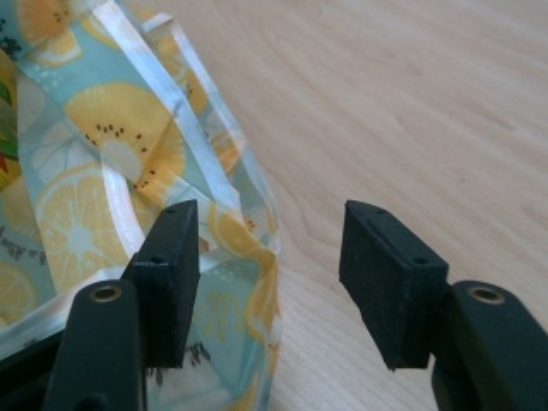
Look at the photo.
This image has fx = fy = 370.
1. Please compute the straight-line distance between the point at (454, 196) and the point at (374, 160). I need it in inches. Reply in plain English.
The distance is about 2.0 inches.
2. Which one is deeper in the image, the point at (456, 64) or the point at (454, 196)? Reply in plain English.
The point at (456, 64) is further away.
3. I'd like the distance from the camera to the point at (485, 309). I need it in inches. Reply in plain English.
Maybe 2.6 inches.
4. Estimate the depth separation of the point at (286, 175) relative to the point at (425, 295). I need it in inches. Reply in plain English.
The point at (286, 175) is farther by 6.0 inches.
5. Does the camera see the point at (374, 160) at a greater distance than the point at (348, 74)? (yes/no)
no
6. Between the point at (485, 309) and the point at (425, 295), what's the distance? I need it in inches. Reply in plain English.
It comes to 0.4 inches.
